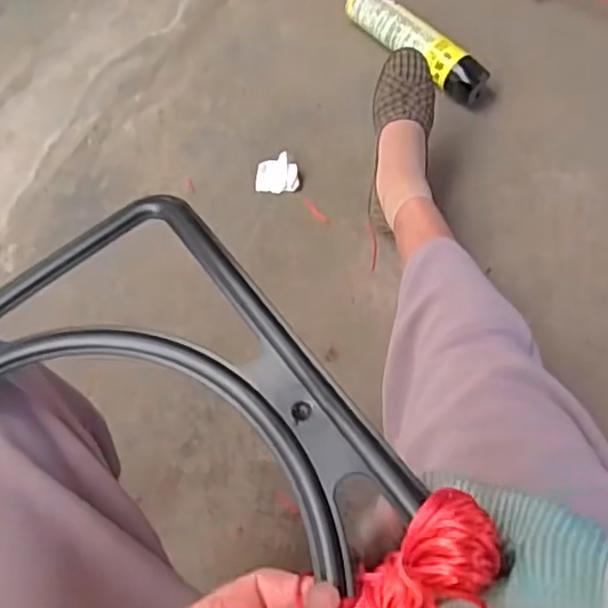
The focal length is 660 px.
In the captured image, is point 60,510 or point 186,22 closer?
point 60,510

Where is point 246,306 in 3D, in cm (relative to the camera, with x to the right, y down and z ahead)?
(-3.0, 0.1, 34.1)

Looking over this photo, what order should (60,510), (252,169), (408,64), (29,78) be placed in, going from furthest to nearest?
(29,78) > (252,169) > (408,64) > (60,510)

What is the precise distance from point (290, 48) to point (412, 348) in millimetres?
659

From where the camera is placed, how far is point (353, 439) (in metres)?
0.30

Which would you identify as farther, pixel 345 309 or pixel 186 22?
pixel 186 22

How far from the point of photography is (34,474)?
34.1 centimetres

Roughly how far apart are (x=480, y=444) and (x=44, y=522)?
0.976 feet

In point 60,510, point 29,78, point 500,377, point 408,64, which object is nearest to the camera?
point 60,510

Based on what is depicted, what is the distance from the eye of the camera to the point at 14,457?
13.37 inches

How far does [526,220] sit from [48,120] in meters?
0.76

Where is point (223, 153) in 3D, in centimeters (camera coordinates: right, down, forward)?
(-12.5, -23.2, 101.5)

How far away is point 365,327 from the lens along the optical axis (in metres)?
0.89

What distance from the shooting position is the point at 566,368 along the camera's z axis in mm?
872

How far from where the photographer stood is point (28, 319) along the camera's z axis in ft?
2.84

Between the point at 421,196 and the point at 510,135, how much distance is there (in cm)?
30.2

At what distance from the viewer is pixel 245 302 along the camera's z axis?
13.41 inches

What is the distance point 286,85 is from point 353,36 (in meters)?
0.14

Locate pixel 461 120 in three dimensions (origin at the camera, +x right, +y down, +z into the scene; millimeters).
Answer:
(246, -288, 1035)

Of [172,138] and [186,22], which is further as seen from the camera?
[186,22]

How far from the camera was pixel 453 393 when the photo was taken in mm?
534

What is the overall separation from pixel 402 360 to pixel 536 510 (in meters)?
0.40

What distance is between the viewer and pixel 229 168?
100.2cm
